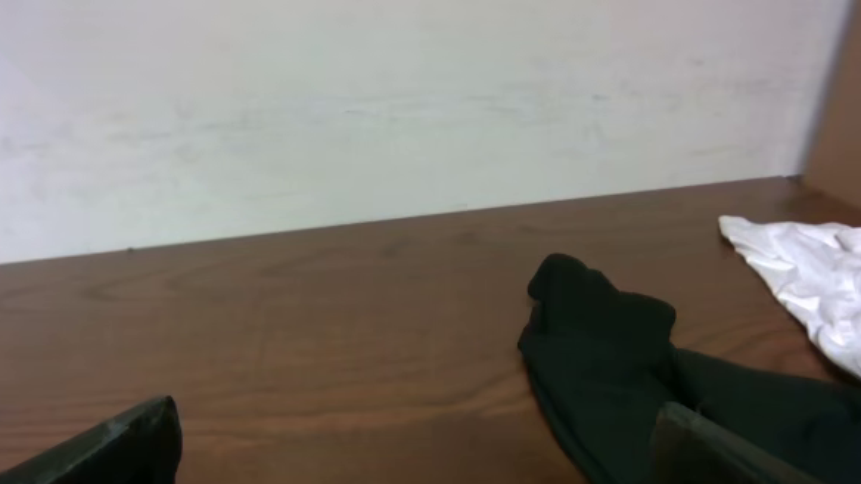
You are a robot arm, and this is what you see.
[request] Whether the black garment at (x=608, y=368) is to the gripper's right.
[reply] yes
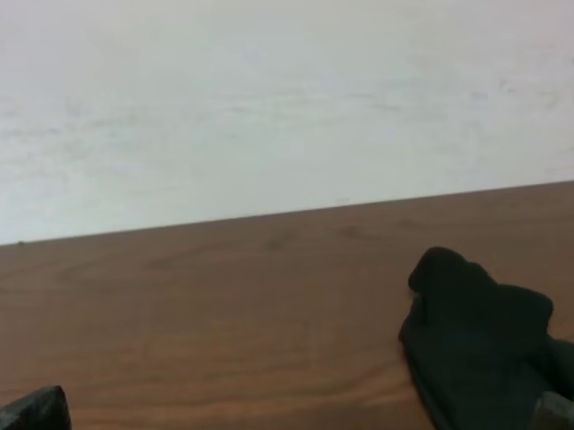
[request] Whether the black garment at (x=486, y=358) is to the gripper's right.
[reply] yes
